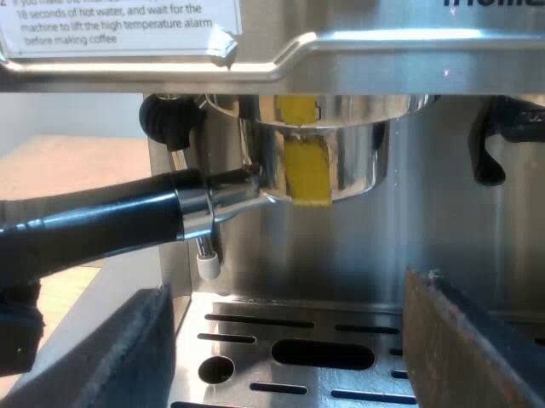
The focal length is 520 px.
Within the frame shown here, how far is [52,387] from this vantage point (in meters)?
0.074

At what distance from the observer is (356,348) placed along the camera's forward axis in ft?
0.962

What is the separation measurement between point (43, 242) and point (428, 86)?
0.136 metres

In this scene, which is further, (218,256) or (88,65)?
(218,256)

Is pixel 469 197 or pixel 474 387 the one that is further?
pixel 469 197

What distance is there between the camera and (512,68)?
0.137 meters

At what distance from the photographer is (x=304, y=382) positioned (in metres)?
0.272

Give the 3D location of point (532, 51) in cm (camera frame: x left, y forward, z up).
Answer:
(-6.4, 13.3, 4.1)

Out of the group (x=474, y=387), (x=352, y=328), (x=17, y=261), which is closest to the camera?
(x=474, y=387)

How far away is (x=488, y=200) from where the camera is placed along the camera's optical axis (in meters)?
0.287

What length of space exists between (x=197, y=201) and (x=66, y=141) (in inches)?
23.25

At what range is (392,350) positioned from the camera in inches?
11.43

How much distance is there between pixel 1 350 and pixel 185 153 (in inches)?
5.51

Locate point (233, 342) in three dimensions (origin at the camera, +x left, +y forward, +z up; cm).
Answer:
(2.7, 29.8, -7.4)

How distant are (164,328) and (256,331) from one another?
206 millimetres

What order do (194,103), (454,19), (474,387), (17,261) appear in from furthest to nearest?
(194,103), (17,261), (454,19), (474,387)

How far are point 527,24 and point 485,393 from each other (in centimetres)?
9.3

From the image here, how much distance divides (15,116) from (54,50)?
690mm

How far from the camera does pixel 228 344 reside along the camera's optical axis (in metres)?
0.297

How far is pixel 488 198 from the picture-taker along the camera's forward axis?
287 millimetres

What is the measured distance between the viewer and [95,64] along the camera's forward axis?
0.148m

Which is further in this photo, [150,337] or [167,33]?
[167,33]

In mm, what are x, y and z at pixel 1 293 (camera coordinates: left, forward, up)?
(97, 182, -28)
